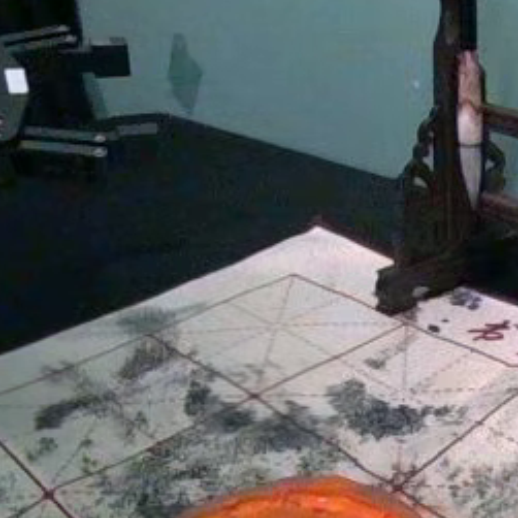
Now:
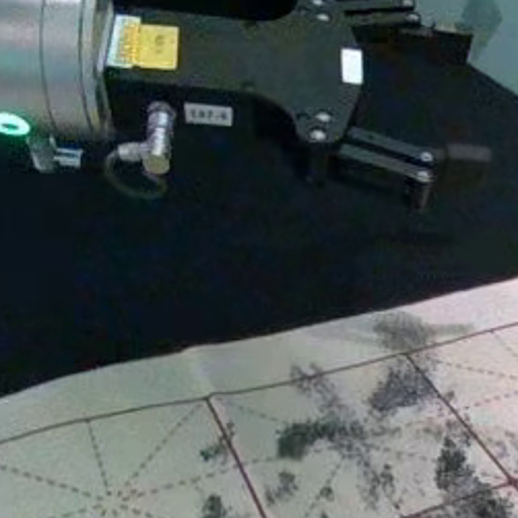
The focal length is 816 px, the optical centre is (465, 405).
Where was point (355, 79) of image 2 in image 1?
[21, 89]
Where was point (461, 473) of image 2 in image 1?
[207, 401]
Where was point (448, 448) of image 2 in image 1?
[194, 388]
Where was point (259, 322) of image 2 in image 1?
[4, 342]
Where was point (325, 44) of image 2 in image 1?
out of view
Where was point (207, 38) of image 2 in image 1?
out of view
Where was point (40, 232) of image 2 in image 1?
out of view
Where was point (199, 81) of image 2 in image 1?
out of view
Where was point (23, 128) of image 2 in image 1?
out of view
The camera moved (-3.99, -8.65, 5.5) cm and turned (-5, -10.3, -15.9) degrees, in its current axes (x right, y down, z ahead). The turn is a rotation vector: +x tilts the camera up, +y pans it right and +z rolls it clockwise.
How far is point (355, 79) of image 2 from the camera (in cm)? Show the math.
Same point in image 1: (21, 89)
Lens distortion: small
With the camera's turn undone = (21, 89) rotated by (5, 10.3, 15.9) degrees = (287, -59)
Shift in y = -59 − 79 = -138 px
Pixels from centre = -59 − 405 = -464 px
Depth = (focal length × move down − pixels from centre × move ahead) ÷ shift = (816 × (-8.65) − (-464) × 5.5) ÷ (-138) = (-7058.4 − (-2552)) ÷ (-138) = -4506.4 ÷ (-138) = 32.7 cm
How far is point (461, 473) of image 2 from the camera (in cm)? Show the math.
Same point in image 1: (207, 401)
Lens distortion: small
With the camera's turn undone = (207, 401) rotated by (5, 10.3, 15.9) degrees = (378, 283)
Shift in y = 283 − 473 = -190 px
Pixels from centre = 283 − 405 = -122 px
Depth = (focal length × move down − pixels from centre × move ahead) ÷ shift = (816 × (-8.65) − (-122) × 5.5) ÷ (-190) = (-7058.4 − (-671)) ÷ (-190) = -6387.4 ÷ (-190) = 33.6 cm
